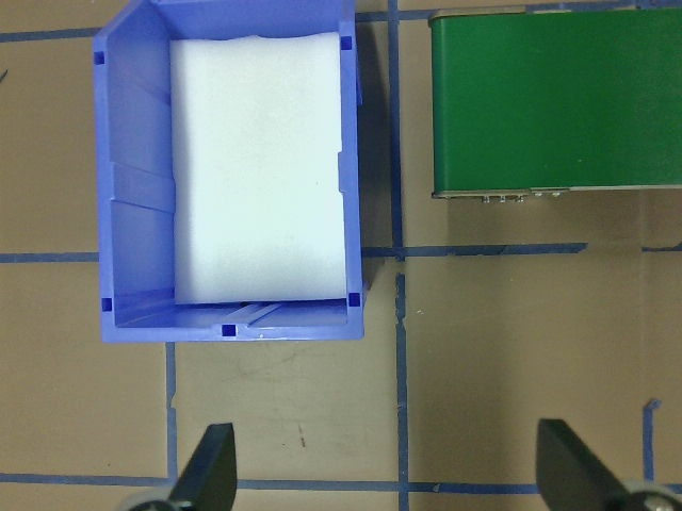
The distance from the camera to point 36,395 is 532 millimetres.
The range from the camera to point 139,294 is 417 millimetres.
The depth of point 413,254 is 499 millimetres.
From where the picture was taken, point 530,308 is about 490 millimetres away.
The camera sees point 249,51 at a depth of 472 millimetres.
